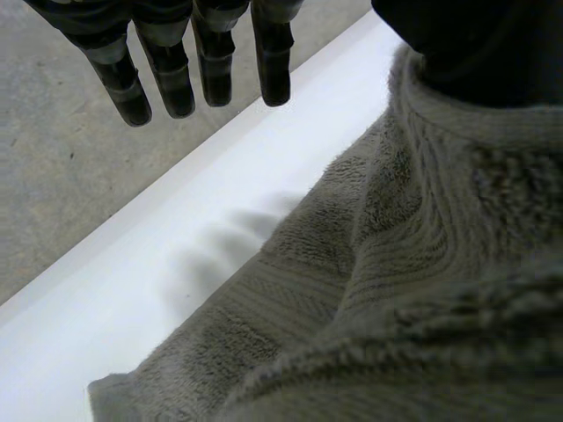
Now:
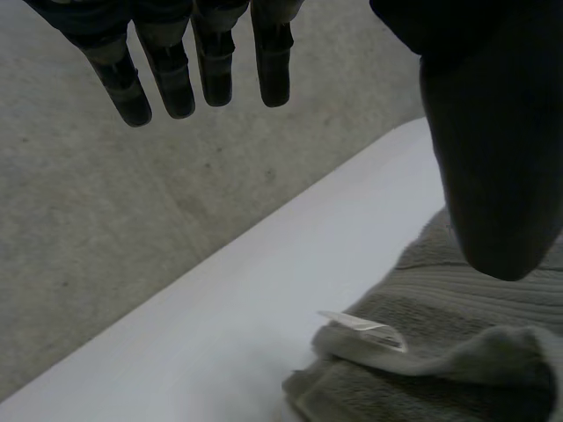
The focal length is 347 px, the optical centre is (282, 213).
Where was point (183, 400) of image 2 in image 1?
[236, 226]
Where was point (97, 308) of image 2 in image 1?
[112, 182]
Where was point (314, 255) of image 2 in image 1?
[347, 94]
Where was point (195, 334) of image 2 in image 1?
[231, 179]
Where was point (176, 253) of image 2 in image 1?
[188, 121]
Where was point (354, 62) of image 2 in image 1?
out of view
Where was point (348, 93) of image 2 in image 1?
out of view
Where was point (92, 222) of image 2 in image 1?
[89, 83]
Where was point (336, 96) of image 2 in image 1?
out of view
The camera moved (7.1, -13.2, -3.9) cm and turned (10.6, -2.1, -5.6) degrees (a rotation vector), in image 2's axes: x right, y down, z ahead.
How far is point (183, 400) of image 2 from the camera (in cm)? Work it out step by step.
In image 1: (236, 226)
Lens distortion: small
With the camera's turn undone = (236, 226) rotated by (-10.6, 2.1, 5.6) degrees = (244, 287)
Parallax in y = 287 - 400 = -113 px
Pixels from centre = 287 - 213 = 74 px
Depth = (focal length * move down - pixels from centre * move ahead) / parallax = (347 * (-13.2) - 74 * (-3.9)) / (-113) = (-4580.4 - (-288.6)) / (-113) = -4291.8 / (-113) = 38.0 cm
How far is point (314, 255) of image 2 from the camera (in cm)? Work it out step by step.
In image 1: (347, 94)
Lens distortion: small
With the camera's turn undone = (347, 94) rotated by (-10.6, 2.1, 5.6) degrees = (365, 169)
Parallax in y = 169 - 255 = -86 px
Pixels from centre = 169 - 213 = -44 px
Depth = (focal length * move down - pixels from centre * move ahead) / parallax = (347 * (-13.2) - (-44) * (-3.9)) / (-86) = (-4580.4 - 171.6) / (-86) = -4752 / (-86) = 55.3 cm
